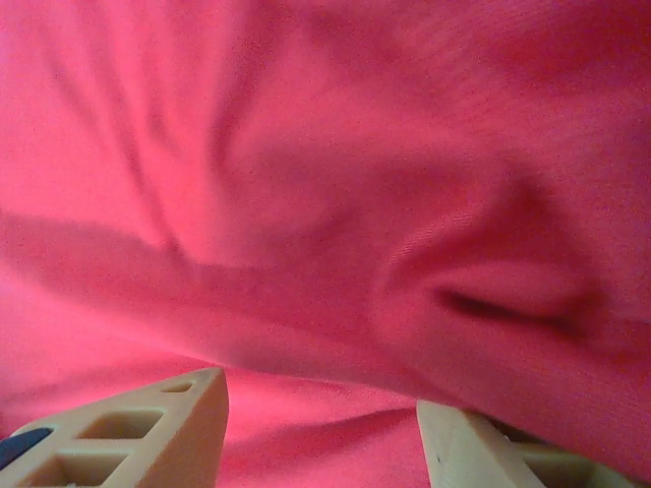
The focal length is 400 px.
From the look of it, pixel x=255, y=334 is 11 cm from the camera.
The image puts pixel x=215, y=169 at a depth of 11 cm.
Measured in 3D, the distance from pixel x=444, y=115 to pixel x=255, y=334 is 7 cm.
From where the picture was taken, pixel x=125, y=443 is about 6 cm away.
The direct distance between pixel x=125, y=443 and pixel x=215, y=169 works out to 7 cm.
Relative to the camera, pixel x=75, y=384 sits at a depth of 19 cm.
